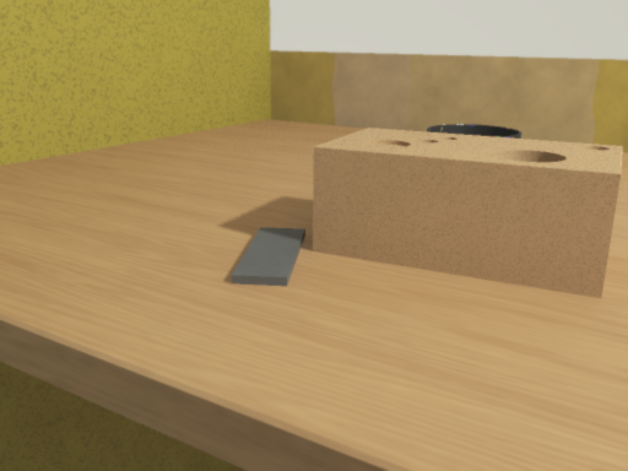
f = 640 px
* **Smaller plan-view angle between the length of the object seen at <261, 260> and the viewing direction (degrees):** 5°
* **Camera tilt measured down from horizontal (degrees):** 17°
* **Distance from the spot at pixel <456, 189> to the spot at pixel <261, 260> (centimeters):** 13 centimetres
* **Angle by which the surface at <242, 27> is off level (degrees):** 90°
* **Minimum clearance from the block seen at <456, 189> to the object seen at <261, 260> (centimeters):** 1 centimetre
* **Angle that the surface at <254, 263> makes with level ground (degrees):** 0°
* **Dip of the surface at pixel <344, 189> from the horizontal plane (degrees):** 90°
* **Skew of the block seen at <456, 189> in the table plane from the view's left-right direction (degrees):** 25°
